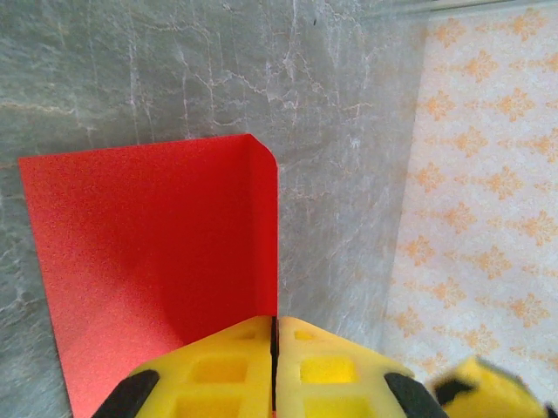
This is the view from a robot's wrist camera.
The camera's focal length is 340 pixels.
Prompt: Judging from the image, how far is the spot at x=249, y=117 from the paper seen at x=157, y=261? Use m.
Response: 0.076

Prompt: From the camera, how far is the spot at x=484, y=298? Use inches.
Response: 23.5

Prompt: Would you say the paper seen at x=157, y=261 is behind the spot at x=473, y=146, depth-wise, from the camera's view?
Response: no

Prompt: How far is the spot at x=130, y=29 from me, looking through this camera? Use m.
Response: 0.095

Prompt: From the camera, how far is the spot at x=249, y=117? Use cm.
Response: 15.3

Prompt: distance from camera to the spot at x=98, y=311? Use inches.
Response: 3.8

